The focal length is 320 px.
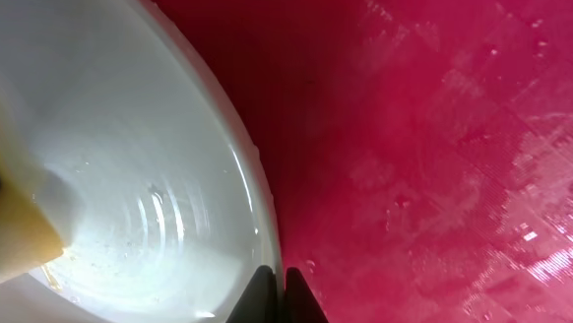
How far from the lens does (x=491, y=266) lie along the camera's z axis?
0.086m

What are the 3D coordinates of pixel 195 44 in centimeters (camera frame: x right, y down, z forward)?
(-2.3, -3.0, 8.1)

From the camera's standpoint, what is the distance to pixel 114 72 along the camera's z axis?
0.287ft

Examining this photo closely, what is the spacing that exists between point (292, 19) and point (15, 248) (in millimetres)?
134

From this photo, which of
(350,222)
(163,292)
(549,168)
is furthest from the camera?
(163,292)

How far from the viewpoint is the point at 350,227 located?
0.092 metres

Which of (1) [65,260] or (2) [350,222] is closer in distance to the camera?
(2) [350,222]

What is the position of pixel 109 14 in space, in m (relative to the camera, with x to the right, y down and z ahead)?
(-0.045, -0.038, 0.080)

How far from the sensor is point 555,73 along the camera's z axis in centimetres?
6.3

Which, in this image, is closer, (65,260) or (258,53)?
(258,53)

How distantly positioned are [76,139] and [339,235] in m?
0.090

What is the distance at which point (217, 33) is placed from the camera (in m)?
0.078

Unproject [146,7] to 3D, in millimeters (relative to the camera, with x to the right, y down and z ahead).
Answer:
(-35, -39, 79)

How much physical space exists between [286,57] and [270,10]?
11 millimetres

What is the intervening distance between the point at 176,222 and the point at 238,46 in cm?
6.2

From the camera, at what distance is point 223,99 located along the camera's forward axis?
0.085 metres

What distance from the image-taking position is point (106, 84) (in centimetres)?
9.0

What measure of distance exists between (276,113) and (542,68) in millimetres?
57

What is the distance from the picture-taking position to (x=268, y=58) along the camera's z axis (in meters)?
0.077

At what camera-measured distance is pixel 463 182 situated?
0.078 meters

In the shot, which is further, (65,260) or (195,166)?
(65,260)

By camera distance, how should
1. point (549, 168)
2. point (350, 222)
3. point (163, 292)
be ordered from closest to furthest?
point (549, 168)
point (350, 222)
point (163, 292)

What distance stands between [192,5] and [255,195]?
53mm
